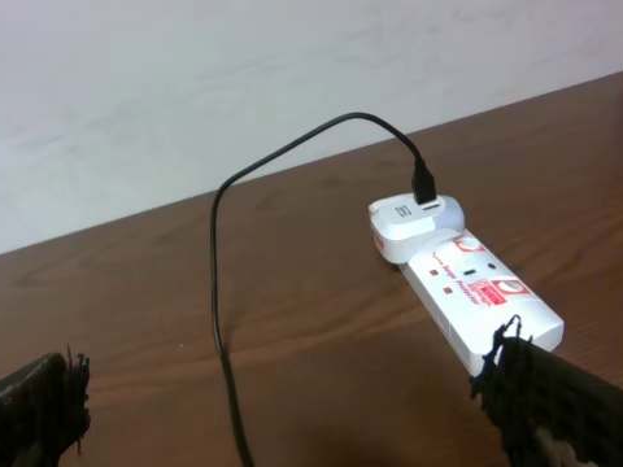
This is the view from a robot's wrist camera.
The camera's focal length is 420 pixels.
[request] How far is the surface at (x=338, y=142) from me, looking through this camera? [millimetres] A rough figure will do.
[reply] 626
[request] If you measured from the camera, would the surface at (x=578, y=166) or the surface at (x=255, y=55) be closer?
[reply] surface at (x=578, y=166)
[request] Please tell me whether the surface at (x=22, y=55) or the surface at (x=456, y=210) is farther from the camera.
[reply] surface at (x=22, y=55)
[request] How far would I have to move to get from the surface at (x=338, y=142) to the surface at (x=578, y=166) in a straight line? [millimetres] A rough figure will do.
[reply] 296
[request] Depth reading at the surface at (x=231, y=82)? [millimetres] A rough figure will do.
[reply] 552
[request] how far apart the surface at (x=456, y=210) and the surface at (x=22, y=55)
[millimetres] A rough figure will do.
[reply] 529
[request] For this image, determine the depth of the surface at (x=59, y=104). [millimetres] A rough figure will do.
[reply] 518
